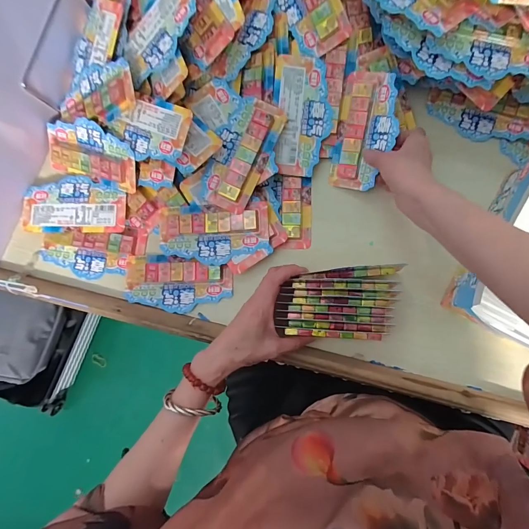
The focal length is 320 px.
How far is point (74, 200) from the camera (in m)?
0.433
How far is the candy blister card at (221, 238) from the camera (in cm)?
42.6
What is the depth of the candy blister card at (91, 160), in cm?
42.8
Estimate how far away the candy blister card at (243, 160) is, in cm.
41.4
